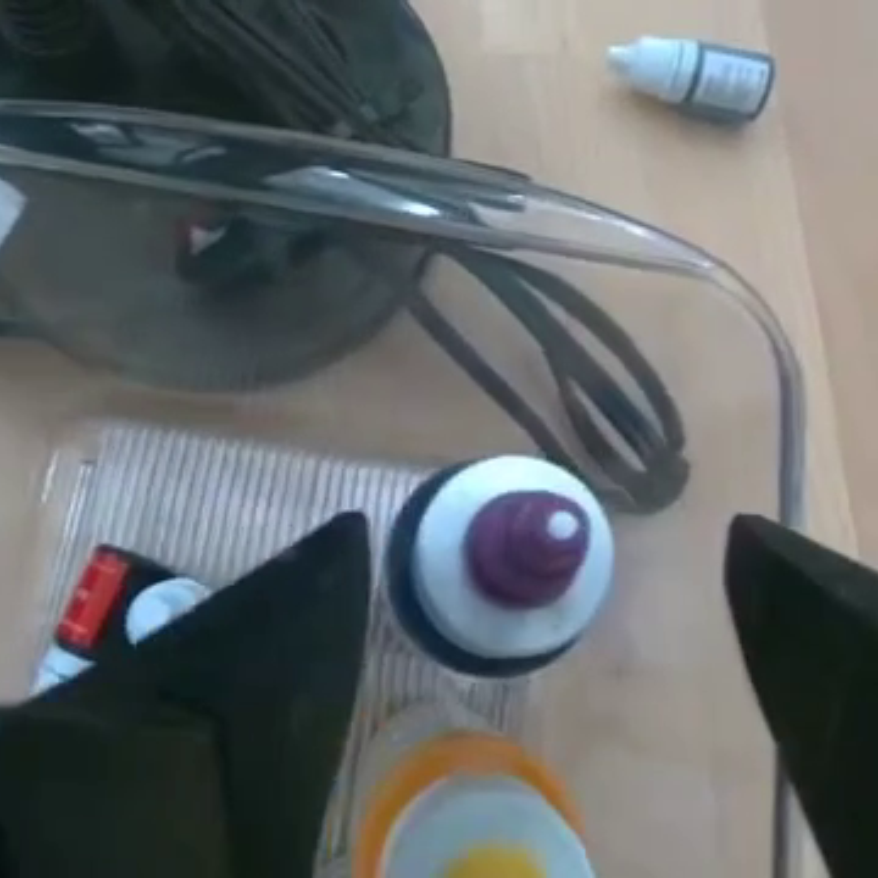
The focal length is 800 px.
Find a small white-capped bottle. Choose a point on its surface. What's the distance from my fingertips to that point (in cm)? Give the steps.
Where the fingertips would meet: pixel (539, 573), depth ≈ 10.9 cm
Small white-capped bottle: pixel (708, 76), depth ≈ 23.0 cm
Forward = object depth − fingertip depth = 23.0 − 10.9 = 12.1 cm
Right of the fingertips ≈ 6.1 cm
Down from the fingertips ≈ -12.4 cm
Straight-line distance = √(forward² + right² + down²) = √(12.1² + 6.1² + (-12.4)²) = 18.4 cm
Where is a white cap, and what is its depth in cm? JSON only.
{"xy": [162, 593], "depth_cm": 16.3}
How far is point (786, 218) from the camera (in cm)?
24.0
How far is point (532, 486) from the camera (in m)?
0.106
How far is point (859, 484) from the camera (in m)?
0.221
